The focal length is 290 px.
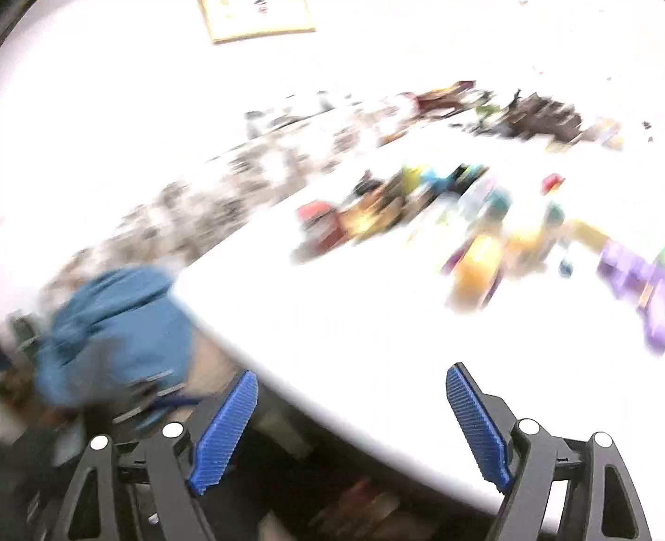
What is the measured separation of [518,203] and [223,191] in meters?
1.37

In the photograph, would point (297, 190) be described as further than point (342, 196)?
Yes

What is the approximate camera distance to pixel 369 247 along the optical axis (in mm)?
285

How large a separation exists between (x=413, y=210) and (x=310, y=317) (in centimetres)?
19.1

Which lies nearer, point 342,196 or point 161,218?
point 342,196

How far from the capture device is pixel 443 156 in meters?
0.51

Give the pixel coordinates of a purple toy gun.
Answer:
(643, 285)

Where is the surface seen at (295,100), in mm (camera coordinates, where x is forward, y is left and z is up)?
(1702, 267, 1159)

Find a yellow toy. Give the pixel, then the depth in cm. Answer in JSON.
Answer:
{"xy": [480, 271], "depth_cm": 19.7}

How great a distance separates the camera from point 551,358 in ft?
0.41

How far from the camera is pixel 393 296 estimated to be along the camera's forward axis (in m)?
0.21

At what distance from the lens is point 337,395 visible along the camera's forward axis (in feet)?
0.51

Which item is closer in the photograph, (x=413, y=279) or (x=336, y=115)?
(x=413, y=279)

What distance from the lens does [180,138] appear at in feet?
4.38

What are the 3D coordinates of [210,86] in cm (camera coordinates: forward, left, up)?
(136.6, 74.7, 112.0)

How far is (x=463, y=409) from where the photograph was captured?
8.5 cm

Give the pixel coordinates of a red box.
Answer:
(321,224)

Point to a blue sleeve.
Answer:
(111, 331)

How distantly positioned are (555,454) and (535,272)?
0.588ft

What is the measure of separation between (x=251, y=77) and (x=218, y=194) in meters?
0.89

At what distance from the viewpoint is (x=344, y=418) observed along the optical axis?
142mm
